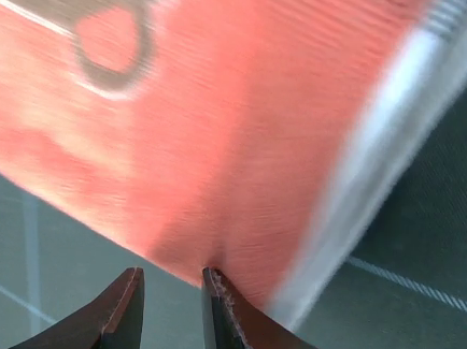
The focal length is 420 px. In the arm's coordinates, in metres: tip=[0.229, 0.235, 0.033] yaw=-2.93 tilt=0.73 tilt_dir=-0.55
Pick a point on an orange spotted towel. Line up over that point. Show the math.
Orange spotted towel: pixel (200, 114)
Where the gripper would land: (178, 275)
Offset right in the image ≈ 0.008 m
Offset up in the image ≈ 0.059 m
Image right, in the arm's axes = (cos(yaw), sin(yaw)) = (cos(-2.93), sin(-2.93)) = (-0.978, -0.210)
Image up, in the arm's axes = (-sin(yaw), cos(yaw)) = (0.210, -0.978)
Move = offset right × image right + offset up × image up = 0.008 × (-0.978, -0.210) + 0.059 × (0.210, -0.978) = (0.005, -0.059) m
New position = tip + move = (0.229, 0.235) + (0.005, -0.059) = (0.234, 0.176) m
Length of the move = √(0.005² + (-0.059)²) = 0.059 m
Lined up before the move (within 0.02 m)? 0.059 ≥ 0.02, so no
